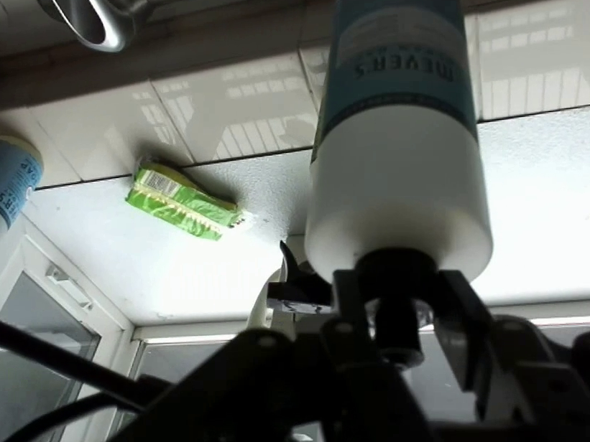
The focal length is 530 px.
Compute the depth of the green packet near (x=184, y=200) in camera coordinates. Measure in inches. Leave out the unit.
23.8

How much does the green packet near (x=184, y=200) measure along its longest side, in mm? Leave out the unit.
127

